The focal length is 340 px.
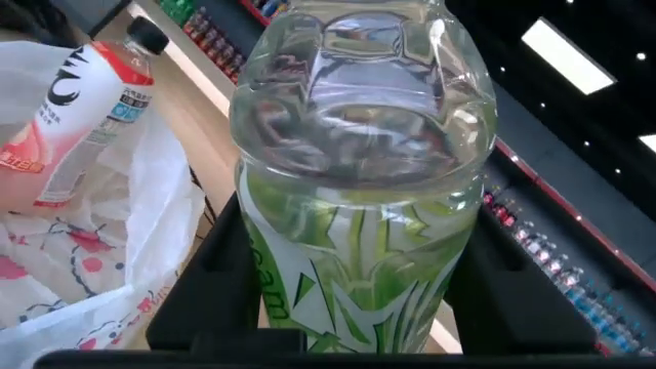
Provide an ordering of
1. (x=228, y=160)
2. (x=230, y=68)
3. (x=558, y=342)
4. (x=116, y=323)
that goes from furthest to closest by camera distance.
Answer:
(x=230, y=68) → (x=228, y=160) → (x=116, y=323) → (x=558, y=342)

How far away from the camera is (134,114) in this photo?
0.299 m

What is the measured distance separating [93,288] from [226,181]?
0.282m

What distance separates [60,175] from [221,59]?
64.29 inches

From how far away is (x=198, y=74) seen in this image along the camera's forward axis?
463 millimetres

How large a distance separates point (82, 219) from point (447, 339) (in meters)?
0.421

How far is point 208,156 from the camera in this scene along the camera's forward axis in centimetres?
56.7

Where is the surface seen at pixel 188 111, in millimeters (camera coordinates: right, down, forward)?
(-237, -122, 574)

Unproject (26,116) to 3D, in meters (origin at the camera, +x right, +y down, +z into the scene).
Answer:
(-0.304, -0.067, 0.337)

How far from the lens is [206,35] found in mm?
1742

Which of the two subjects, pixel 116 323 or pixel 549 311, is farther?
pixel 116 323

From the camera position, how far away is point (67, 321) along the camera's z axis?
0.240m

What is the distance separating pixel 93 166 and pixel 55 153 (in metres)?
0.060

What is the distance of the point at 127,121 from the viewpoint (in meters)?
0.299

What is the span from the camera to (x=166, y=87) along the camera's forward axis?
582 millimetres

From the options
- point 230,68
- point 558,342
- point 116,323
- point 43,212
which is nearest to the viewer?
point 558,342

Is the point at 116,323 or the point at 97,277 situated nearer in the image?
the point at 116,323

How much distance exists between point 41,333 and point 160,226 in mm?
115

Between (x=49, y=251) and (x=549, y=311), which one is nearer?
(x=549, y=311)

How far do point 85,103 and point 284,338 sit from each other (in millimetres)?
293

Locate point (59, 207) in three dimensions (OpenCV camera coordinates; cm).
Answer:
(-25.6, 2.4, 32.0)

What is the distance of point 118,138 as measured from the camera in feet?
1.058

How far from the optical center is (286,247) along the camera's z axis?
0.254 ft
